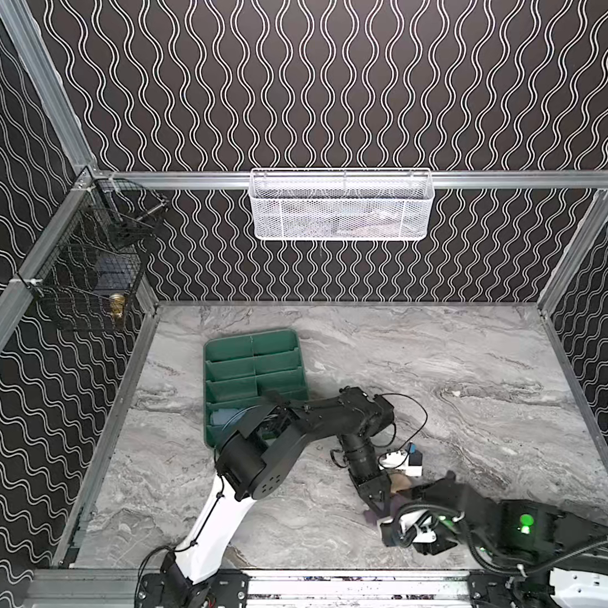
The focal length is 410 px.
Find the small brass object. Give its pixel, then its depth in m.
(116, 300), 0.831 m
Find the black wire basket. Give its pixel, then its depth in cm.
(93, 268), 93.9 cm
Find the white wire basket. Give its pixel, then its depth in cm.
(283, 209), 87.4 cm
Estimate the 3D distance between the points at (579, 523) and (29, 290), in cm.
91.6
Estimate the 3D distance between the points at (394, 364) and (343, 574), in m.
0.52
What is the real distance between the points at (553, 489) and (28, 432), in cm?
105.3
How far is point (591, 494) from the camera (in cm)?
88.2
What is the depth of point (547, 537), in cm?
53.8
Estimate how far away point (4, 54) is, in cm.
70.9
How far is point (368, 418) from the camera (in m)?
0.73
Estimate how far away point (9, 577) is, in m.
0.72
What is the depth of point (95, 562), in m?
0.80
